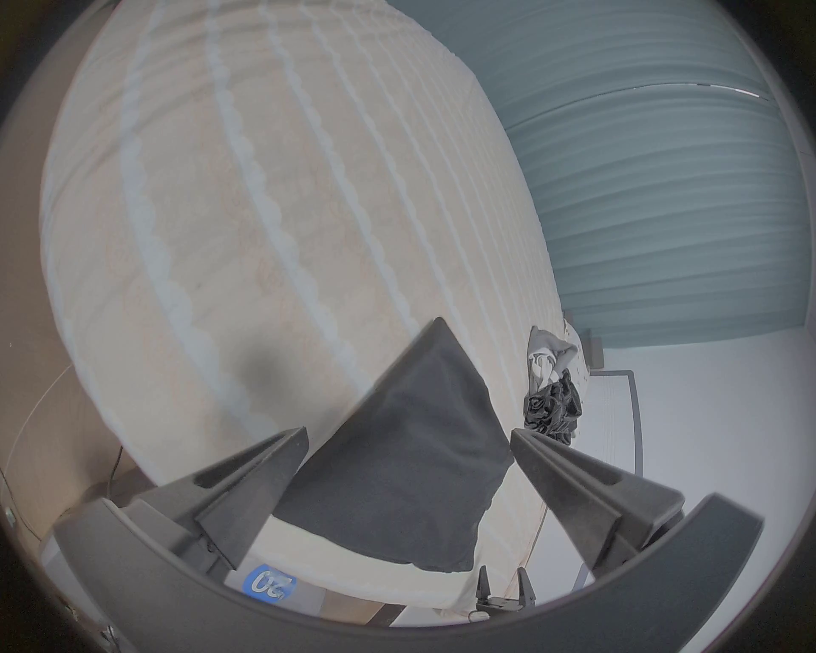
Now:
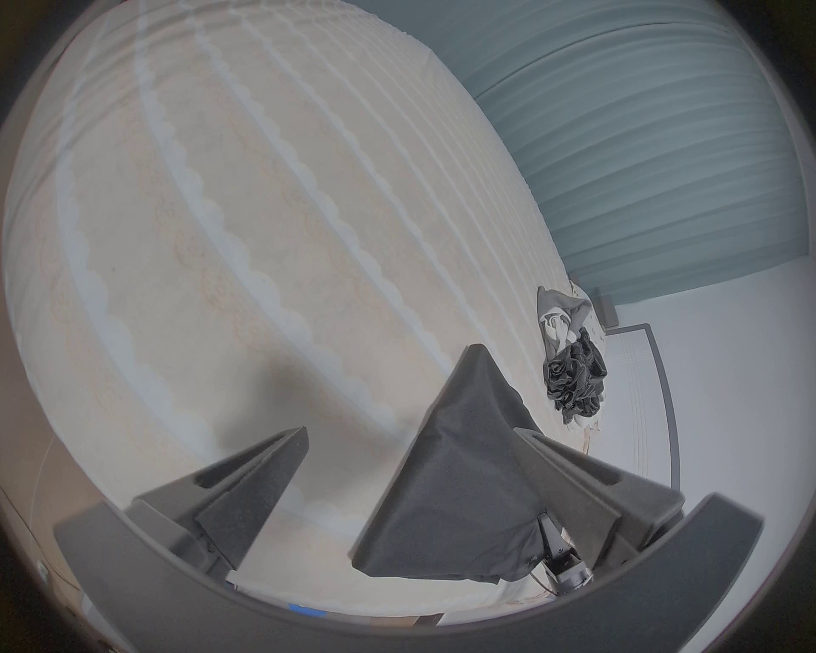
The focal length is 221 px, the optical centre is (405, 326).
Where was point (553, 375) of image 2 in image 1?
[532, 409]
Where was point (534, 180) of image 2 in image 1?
[548, 218]
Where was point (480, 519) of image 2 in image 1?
[452, 520]
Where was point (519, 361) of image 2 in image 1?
[504, 392]
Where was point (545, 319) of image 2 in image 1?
[533, 357]
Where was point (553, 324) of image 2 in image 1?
[539, 363]
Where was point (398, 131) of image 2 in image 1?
[439, 175]
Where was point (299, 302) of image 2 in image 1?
[350, 334]
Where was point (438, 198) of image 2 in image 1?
[462, 245]
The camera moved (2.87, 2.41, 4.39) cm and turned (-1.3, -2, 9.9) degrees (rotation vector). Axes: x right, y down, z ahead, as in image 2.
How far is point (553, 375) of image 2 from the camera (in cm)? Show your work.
In image 1: (532, 409)
Lens distortion: too large to triangulate
Depth by eye ≈ 40.6 cm
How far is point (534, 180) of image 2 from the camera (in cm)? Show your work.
In image 1: (548, 218)
Lens distortion: too large to triangulate
Depth by eye ≈ 108.9 cm
